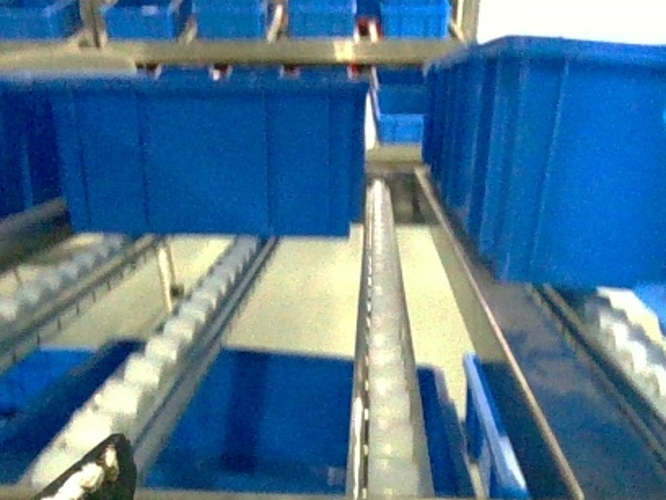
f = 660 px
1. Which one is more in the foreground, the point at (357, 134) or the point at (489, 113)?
The point at (489, 113).
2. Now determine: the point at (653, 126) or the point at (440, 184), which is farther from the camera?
The point at (440, 184).
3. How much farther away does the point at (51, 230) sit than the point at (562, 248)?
26 cm.
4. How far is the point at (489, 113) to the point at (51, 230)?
49 cm.
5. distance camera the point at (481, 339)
43 cm.
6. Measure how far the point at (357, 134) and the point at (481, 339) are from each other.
33 cm.
